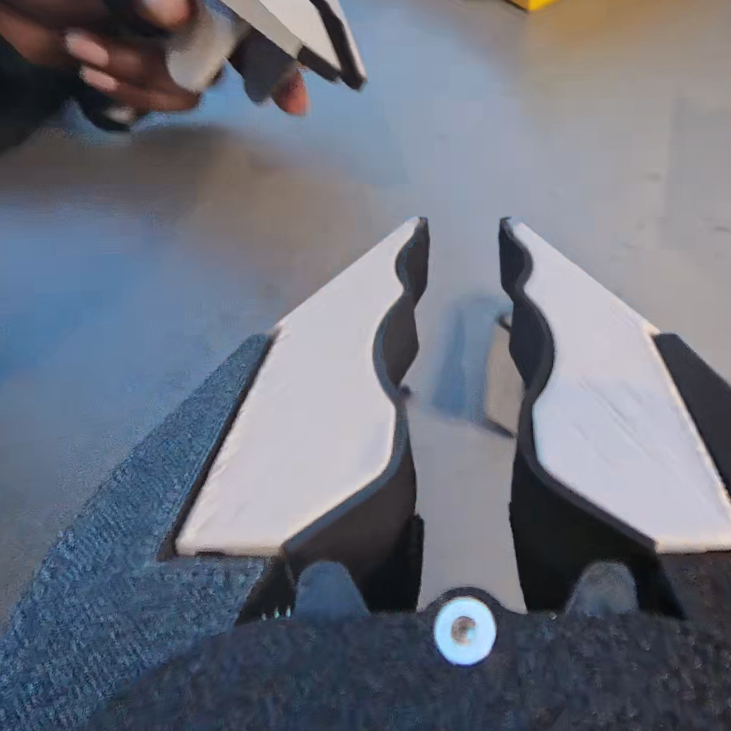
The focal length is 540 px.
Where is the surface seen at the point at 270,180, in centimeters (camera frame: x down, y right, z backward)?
(-9.4, -4.5, -27.5)

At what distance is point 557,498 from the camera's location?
6.9 cm

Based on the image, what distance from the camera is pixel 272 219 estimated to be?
0.26m

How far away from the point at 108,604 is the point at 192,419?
0.082ft

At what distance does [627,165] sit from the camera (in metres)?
0.24

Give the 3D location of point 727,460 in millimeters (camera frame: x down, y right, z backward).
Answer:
(13, 48, -68)

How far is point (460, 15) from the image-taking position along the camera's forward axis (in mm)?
324

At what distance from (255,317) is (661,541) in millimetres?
196

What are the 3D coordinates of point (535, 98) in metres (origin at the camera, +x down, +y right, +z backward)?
(-0.151, 0.096, -0.277)

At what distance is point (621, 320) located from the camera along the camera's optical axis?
9.1 centimetres

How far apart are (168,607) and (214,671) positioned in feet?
0.04

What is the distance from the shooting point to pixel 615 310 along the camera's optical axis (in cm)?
9.3

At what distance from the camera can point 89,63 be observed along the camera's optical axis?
24.1 cm

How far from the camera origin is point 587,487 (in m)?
0.07

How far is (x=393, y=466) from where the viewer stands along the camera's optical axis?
0.07 meters
